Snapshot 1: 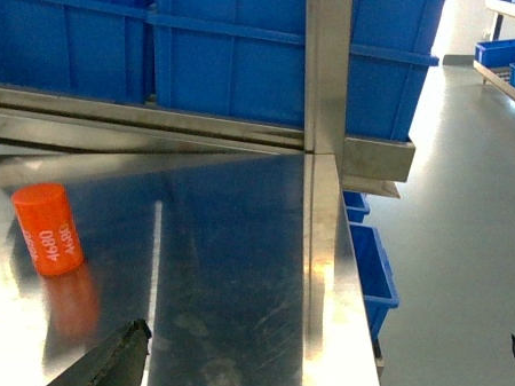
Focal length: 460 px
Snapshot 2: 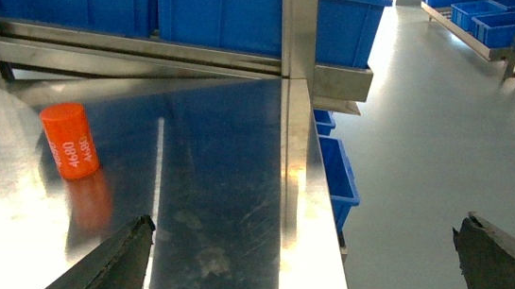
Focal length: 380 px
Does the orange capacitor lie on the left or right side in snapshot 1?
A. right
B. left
B
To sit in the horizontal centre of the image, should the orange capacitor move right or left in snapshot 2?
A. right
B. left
A
